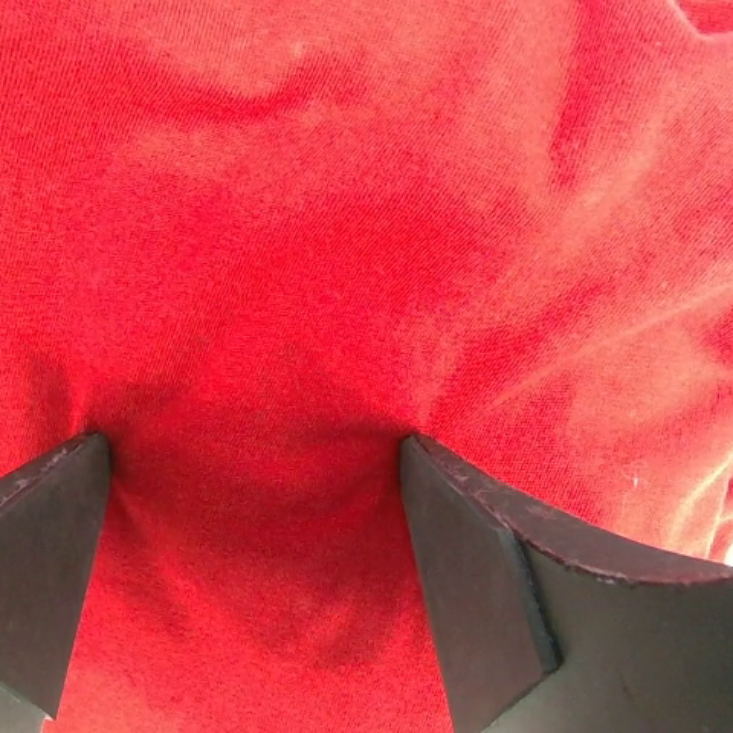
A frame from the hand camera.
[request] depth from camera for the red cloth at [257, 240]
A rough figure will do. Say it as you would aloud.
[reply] Thirteen centimetres
